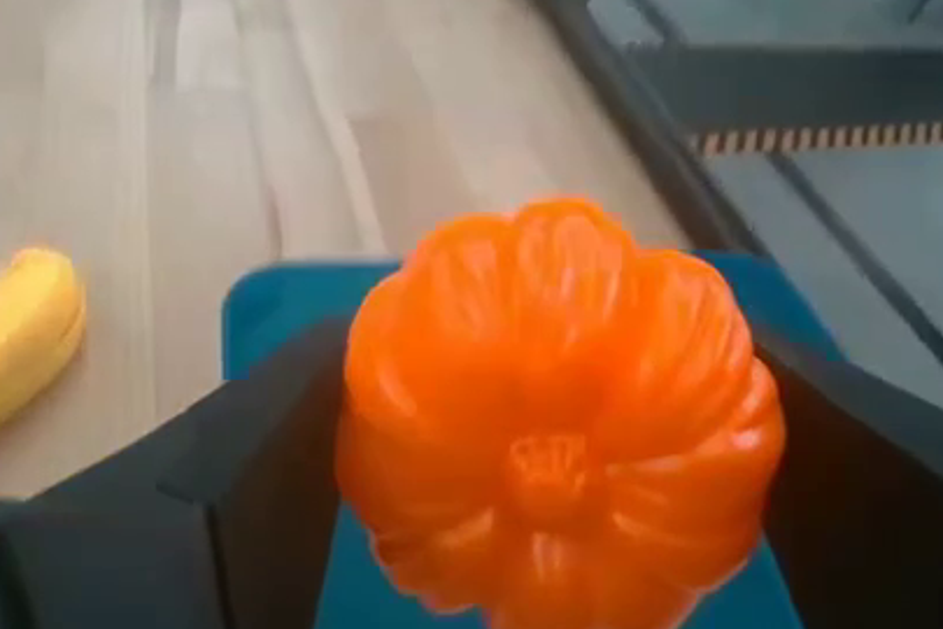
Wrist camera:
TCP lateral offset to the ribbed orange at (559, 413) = 0.001 m to the right
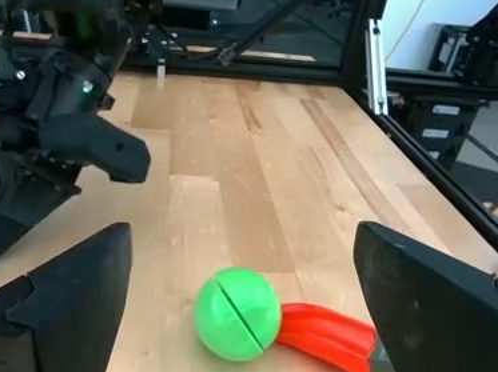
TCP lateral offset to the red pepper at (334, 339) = 0.061 m to the right
